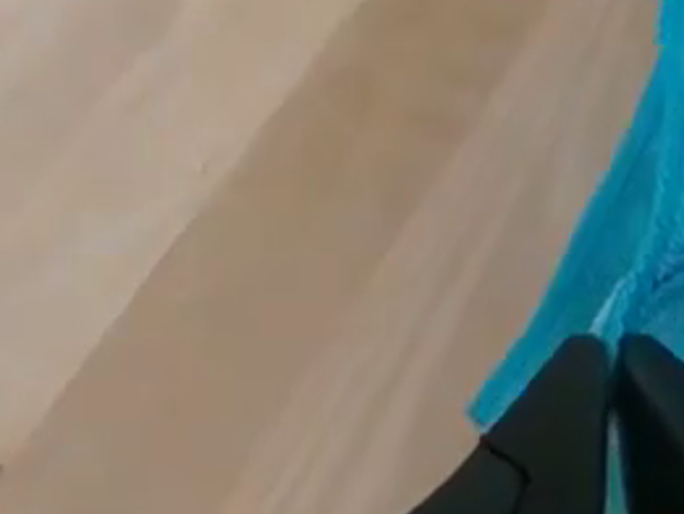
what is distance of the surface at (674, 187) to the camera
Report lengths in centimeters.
17.6 centimeters
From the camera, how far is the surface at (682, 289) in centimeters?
16.6 centimeters
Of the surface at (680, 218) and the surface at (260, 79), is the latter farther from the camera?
yes
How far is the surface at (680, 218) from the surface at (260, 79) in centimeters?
11.7 centimeters
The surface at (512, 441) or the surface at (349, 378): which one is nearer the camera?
the surface at (512, 441)
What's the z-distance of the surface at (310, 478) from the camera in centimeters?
17.8 centimeters
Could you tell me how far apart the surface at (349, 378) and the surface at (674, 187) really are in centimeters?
8.2 centimeters
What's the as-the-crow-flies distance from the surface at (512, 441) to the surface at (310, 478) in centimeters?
11.0 centimeters
